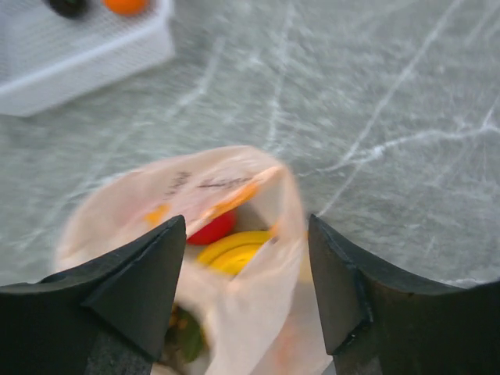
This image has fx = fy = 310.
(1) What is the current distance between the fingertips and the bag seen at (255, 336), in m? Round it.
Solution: 0.09
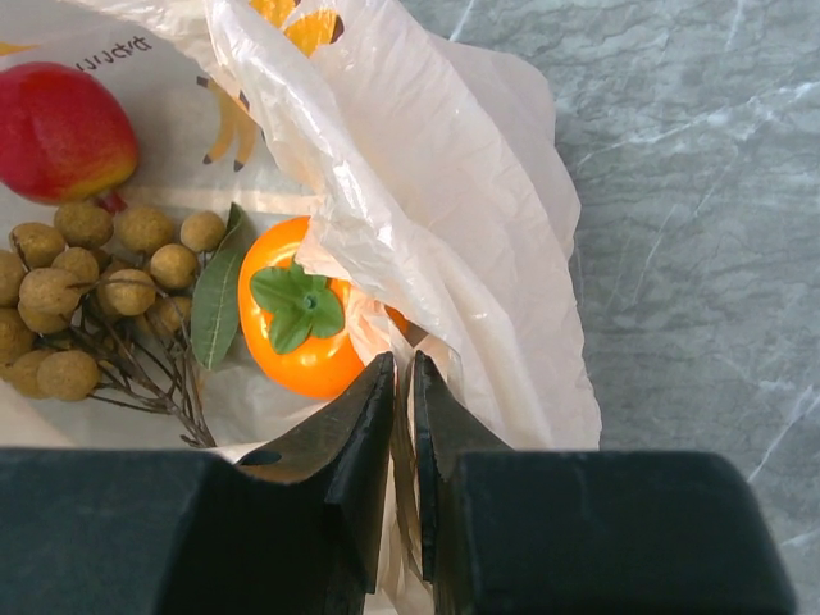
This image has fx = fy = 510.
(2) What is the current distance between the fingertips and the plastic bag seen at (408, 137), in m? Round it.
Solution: 0.07
